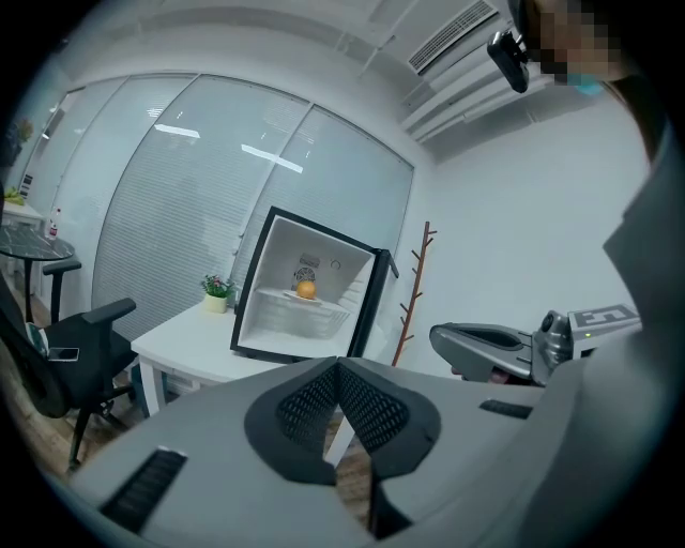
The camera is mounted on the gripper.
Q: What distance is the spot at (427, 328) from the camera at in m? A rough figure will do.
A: 1.03
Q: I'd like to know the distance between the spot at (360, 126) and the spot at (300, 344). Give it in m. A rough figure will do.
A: 1.59
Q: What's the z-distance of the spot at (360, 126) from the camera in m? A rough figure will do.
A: 1.06
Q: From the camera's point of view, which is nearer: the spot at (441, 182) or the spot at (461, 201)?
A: spot at (461, 201)
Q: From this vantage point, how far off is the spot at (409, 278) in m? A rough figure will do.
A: 1.26
